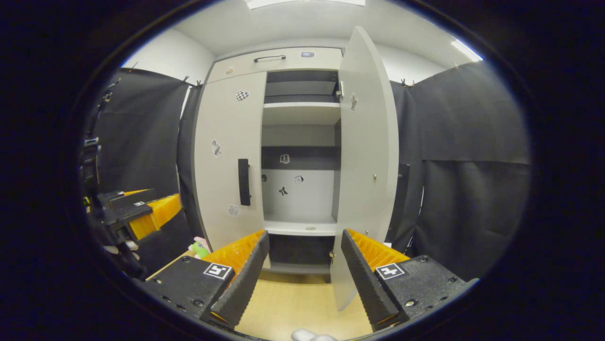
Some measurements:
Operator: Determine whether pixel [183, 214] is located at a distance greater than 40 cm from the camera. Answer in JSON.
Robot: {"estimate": true}
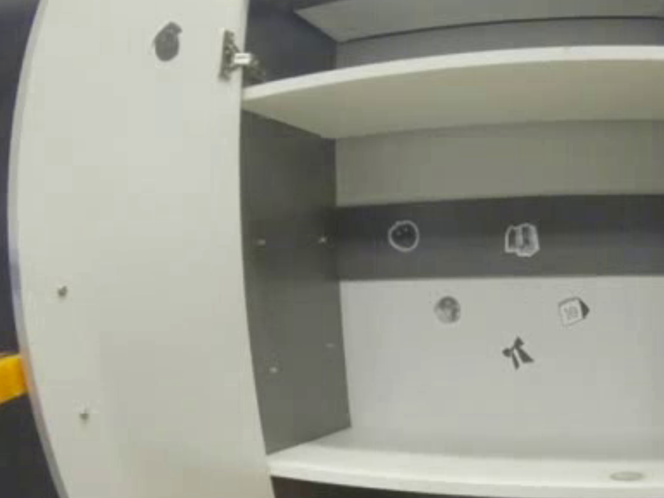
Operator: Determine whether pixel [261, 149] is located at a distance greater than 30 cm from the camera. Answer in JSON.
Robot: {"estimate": true}
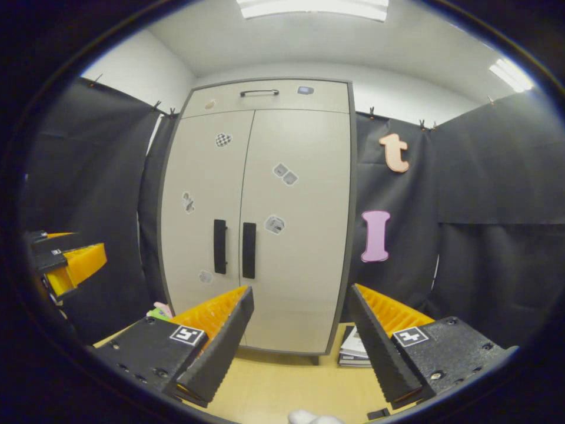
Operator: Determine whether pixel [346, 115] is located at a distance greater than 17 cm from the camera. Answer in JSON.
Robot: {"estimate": true}
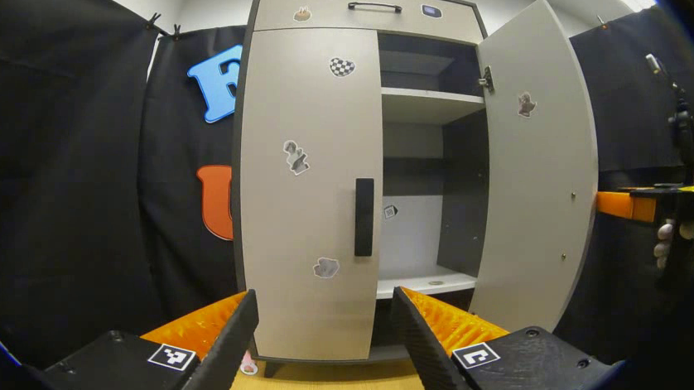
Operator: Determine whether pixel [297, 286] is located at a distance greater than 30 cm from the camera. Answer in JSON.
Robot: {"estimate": true}
